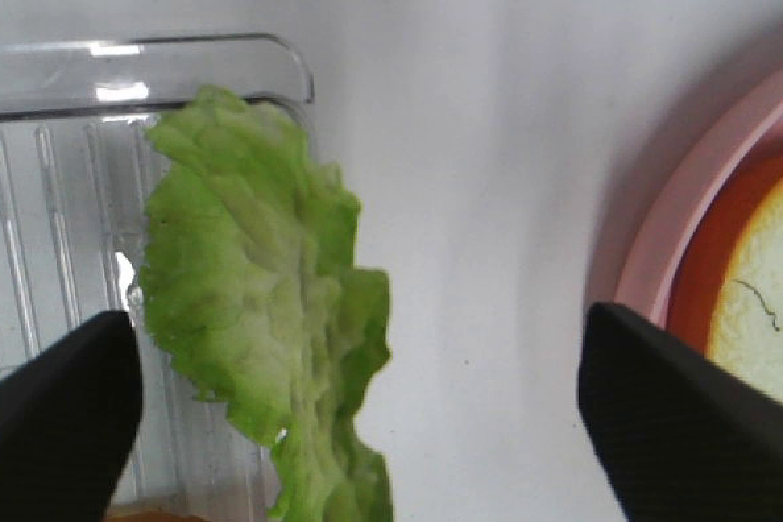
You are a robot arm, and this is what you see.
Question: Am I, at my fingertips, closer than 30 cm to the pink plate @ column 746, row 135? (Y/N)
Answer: Y

